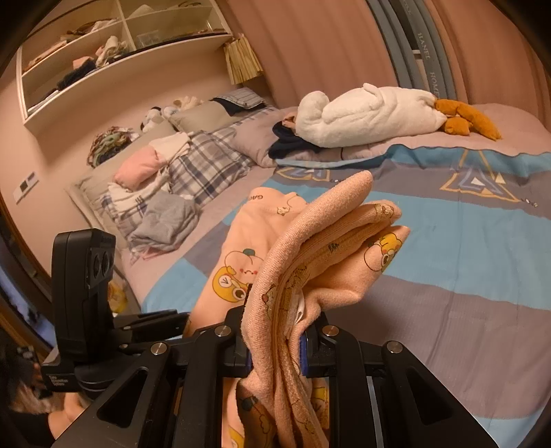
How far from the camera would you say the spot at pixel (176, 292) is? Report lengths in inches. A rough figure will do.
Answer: 18 in
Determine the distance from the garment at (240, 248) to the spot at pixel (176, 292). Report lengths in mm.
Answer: 373 mm
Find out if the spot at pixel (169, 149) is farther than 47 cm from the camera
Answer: Yes
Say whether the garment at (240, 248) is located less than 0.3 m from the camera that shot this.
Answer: Yes
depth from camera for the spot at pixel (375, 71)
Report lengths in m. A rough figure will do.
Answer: 0.91 m
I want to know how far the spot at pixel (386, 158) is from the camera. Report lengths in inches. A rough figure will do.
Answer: 22 in
